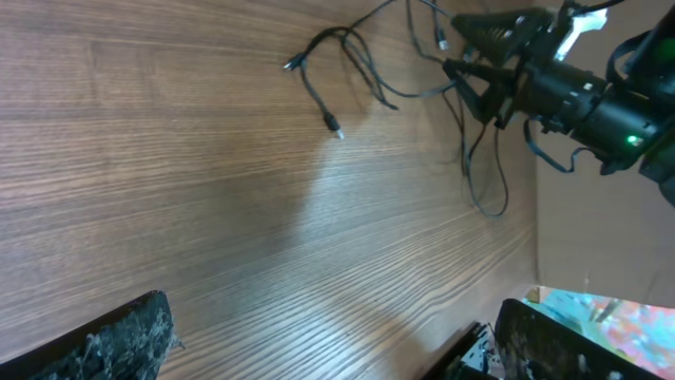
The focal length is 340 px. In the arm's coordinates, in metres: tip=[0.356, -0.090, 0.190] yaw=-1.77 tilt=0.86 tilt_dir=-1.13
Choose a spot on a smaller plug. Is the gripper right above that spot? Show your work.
Smaller plug: pixel (329, 119)
Spot straight below the gripper: (142, 237)
Offset right in the picture ≈ 0.177 m
Offset up in the picture ≈ 0.114 m
Picture right, in the arm's axes = (cos(yaw), sin(yaw)) = (cos(-1.77), sin(-1.77)) = (-0.198, -0.980)
Picture up, in the arm's axes = (-sin(yaw), cos(yaw)) = (0.980, -0.198)
Move = offset right * picture right + offset up * picture up = 0.177 * (-0.198, -0.980) + 0.114 * (0.980, -0.198) = (0.077, -0.196) m
Target = tip + move = (0.356, -0.090) + (0.077, -0.196) = (0.433, -0.286) m
Length of the move = sqrt(0.077^2 + (-0.196)^2) = 0.211 m
Lined up (within 0.02 m)? 0.211 >= 0.02, so no
